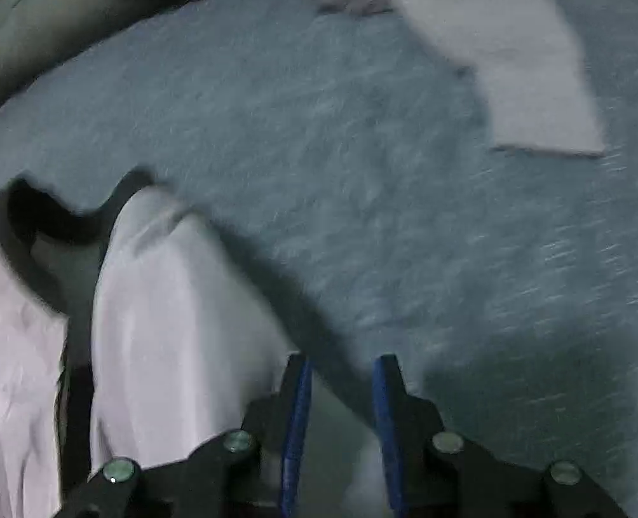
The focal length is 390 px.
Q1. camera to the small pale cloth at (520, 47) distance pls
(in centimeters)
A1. I'd say 25.5 centimeters.

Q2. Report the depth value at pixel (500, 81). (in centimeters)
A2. It's roughly 24.6 centimeters from the lens.

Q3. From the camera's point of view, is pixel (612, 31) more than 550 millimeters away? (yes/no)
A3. No.

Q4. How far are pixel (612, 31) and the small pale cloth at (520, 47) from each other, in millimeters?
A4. ~121 millimeters

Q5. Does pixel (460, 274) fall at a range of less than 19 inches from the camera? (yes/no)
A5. Yes.

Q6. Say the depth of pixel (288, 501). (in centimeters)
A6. 6.6 centimeters from the camera.

